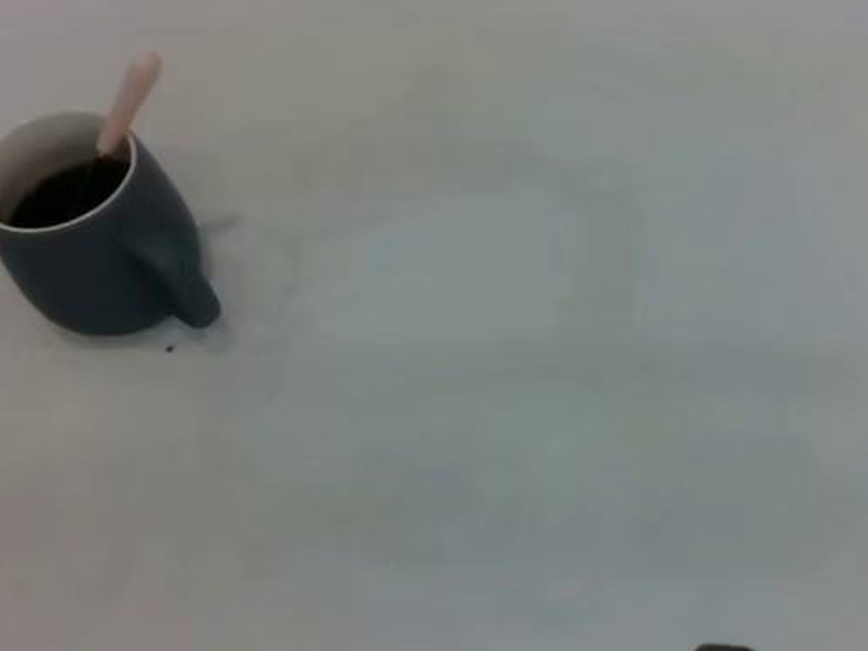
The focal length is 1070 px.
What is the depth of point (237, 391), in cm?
50.1
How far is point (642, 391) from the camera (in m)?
0.496
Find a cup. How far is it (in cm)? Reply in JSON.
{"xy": [94, 260], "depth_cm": 47.0}
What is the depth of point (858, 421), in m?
0.485
